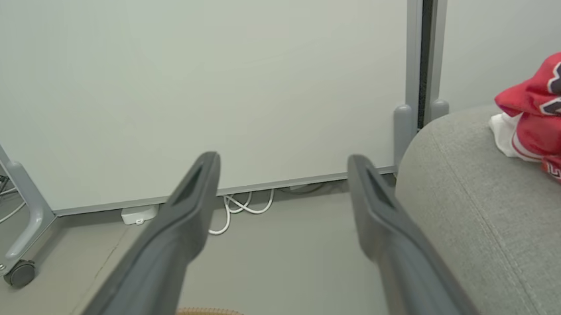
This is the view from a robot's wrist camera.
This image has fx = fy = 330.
### Which object, point (528, 188) or the seat at pixel (514, 268), has more distance to the camera?
point (528, 188)

### Report the depth difference of point (152, 87) with respect to point (514, 231). I need it in m.
0.440

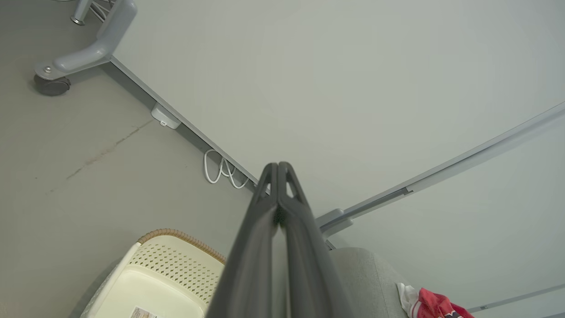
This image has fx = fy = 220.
### Which object, the seat at pixel (366, 278) or the clothing at pixel (437, 308), has more distance to the camera?
seat

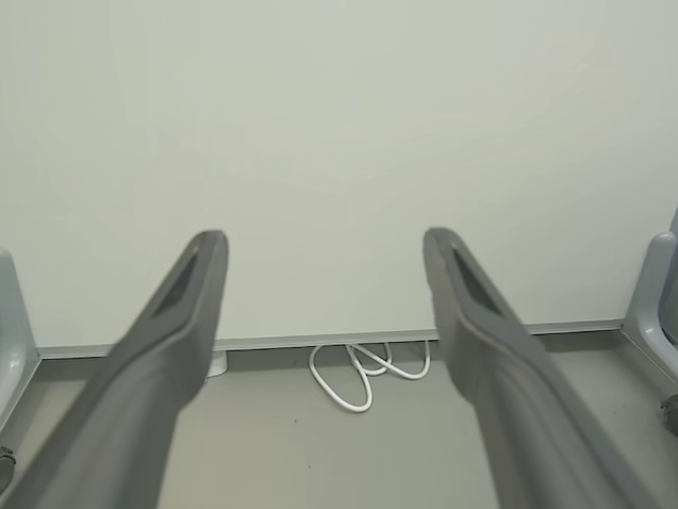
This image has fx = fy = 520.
### Which object, point (21, 67) or point (333, 301), has more distance to the camera?
point (333, 301)

